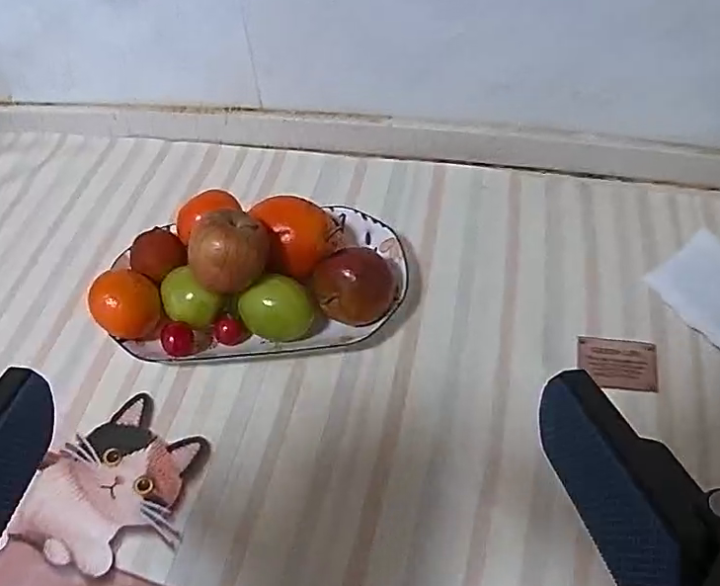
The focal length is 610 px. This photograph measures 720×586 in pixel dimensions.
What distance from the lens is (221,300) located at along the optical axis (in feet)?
1.65

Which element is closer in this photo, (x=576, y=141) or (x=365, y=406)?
(x=365, y=406)

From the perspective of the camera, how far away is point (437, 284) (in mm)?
554

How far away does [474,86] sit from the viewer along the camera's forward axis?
0.58 m

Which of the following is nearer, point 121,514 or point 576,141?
point 121,514

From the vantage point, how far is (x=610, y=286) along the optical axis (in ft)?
1.77

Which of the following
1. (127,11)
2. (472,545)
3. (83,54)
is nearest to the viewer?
(472,545)

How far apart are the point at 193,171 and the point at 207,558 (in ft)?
1.41

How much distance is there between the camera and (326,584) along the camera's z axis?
1.304 feet

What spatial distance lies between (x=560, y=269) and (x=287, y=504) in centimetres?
32.2

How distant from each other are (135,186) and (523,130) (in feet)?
1.43

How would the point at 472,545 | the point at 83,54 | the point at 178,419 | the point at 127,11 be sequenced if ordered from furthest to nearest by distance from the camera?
the point at 83,54, the point at 127,11, the point at 178,419, the point at 472,545

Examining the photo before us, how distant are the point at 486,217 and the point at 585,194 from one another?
0.12m

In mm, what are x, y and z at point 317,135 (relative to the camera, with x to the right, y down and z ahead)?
(-46, -173, 657)

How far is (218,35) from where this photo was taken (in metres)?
0.58

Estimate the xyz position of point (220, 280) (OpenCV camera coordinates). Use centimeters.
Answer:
(-10.6, -0.9, 46.0)

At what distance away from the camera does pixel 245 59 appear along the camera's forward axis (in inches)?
23.77

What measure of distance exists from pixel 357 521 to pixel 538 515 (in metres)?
0.13

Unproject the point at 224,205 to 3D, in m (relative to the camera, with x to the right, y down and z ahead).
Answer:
(-0.119, -0.077, 0.526)

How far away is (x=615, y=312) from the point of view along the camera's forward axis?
523 mm

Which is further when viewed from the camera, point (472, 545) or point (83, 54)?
point (83, 54)

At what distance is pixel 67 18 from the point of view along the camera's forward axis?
58.5 cm

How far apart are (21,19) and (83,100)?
0.444 ft
